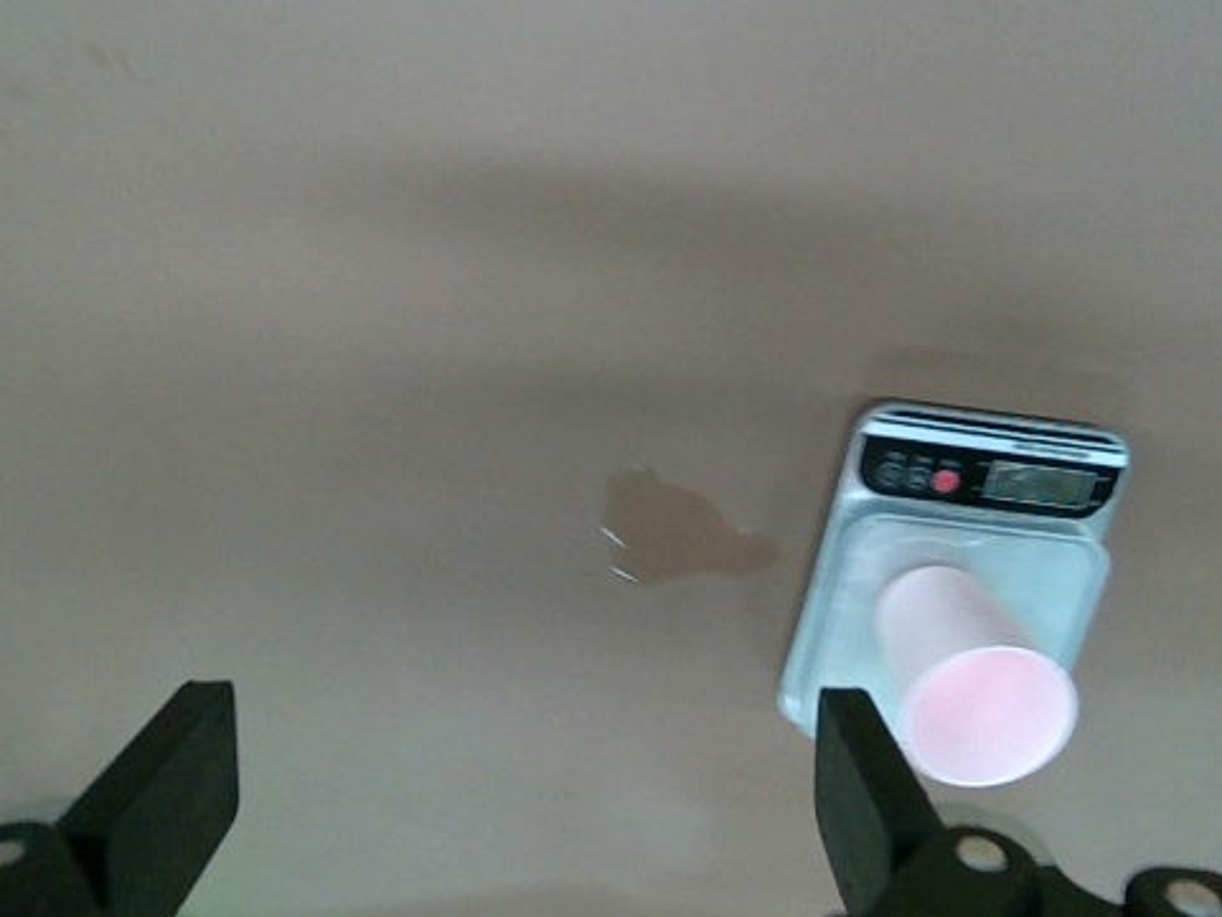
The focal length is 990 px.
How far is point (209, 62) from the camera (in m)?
0.439
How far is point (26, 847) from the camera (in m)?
0.104
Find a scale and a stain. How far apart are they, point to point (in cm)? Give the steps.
Scale: at (999, 501), depth ~ 49.9 cm
Stain: at (666, 529), depth ~ 53.7 cm
Offset in the image plane ~ 16.8 cm
Depth offset = 53.7 - 49.9 = 3.8 cm
Distance = sqrt(offset in the image plane**2 + depth offset**2) = sqrt(16.8**2 + 3.8**2) = 17.2 cm
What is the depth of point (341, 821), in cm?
60.5
